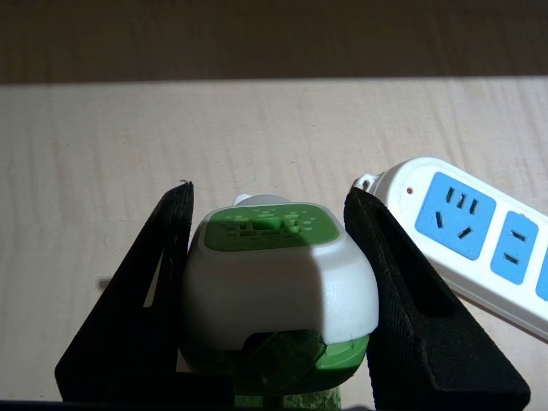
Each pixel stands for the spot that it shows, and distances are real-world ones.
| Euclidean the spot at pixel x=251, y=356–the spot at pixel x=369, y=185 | 15.2 cm |
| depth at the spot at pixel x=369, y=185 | 21.0 cm |
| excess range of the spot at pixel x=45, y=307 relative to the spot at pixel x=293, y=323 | 9.5 cm |
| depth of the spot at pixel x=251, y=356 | 7.5 cm |
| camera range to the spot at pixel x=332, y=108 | 22.8 cm |
